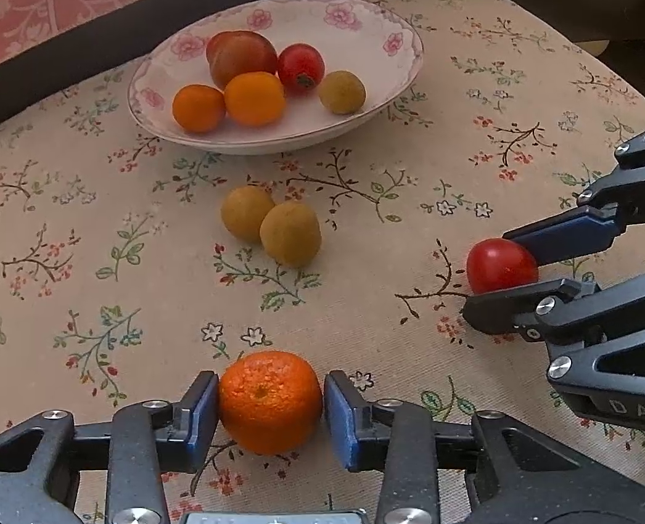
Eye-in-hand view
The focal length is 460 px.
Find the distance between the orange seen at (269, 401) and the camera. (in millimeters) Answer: 132 millimeters
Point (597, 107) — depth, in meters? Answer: 0.257 meters
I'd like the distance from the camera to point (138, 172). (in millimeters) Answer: 257 millimeters
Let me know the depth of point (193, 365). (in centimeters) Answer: 18.0 centimeters
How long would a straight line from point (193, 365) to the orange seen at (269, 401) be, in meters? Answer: 0.061 meters
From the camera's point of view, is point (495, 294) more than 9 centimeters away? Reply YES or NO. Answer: YES
